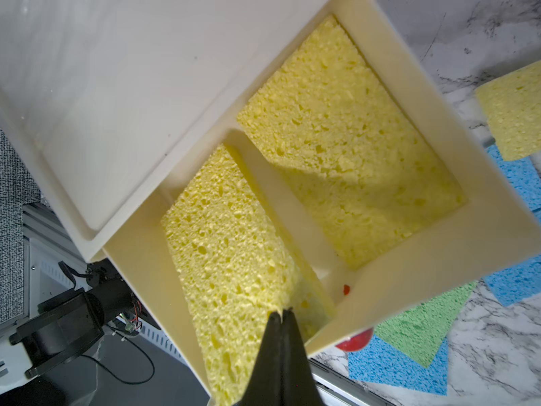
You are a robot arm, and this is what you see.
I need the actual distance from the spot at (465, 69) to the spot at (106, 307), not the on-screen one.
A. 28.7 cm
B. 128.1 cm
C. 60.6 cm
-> C. 60.6 cm
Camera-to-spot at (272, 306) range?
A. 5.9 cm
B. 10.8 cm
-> B. 10.8 cm
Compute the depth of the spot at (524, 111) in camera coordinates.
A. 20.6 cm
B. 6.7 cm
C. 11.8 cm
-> A. 20.6 cm
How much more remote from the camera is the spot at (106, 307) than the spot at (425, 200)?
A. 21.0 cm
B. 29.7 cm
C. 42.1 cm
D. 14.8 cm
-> B. 29.7 cm
